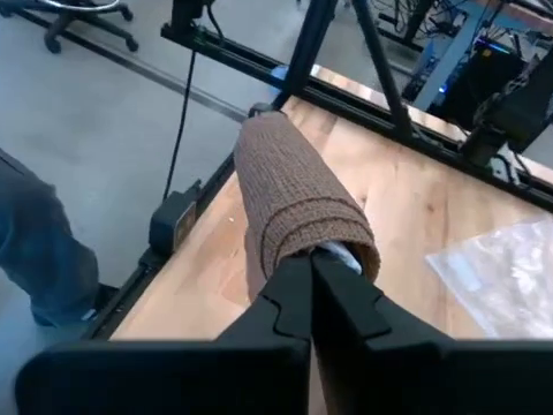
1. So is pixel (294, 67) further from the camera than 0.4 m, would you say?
Yes
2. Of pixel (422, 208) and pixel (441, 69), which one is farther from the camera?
Pixel (441, 69)
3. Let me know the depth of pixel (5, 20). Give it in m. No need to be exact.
1.8 m
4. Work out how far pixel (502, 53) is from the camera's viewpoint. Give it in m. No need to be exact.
2.2 m
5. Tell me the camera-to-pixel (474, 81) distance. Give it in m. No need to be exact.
2.3 m
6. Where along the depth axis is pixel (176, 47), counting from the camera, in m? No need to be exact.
2.1 m
